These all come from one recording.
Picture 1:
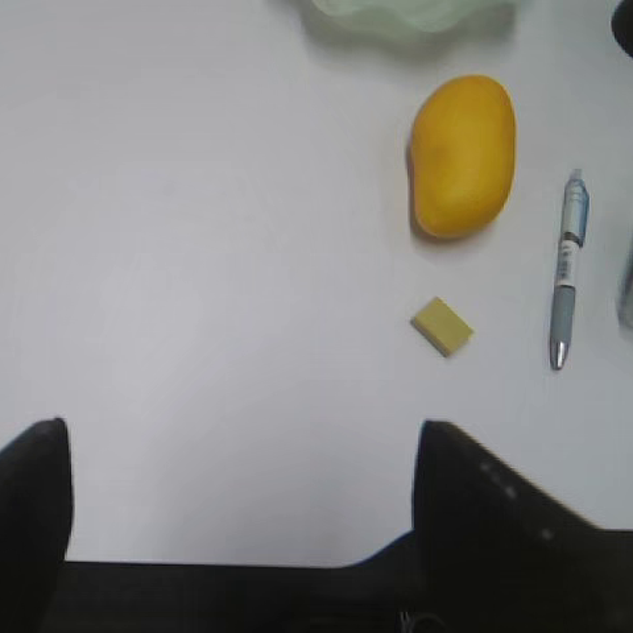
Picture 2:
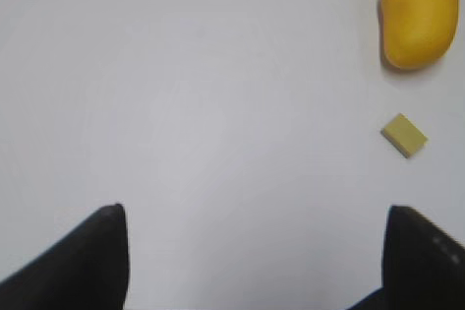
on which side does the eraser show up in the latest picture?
right
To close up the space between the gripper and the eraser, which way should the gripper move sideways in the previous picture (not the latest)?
right
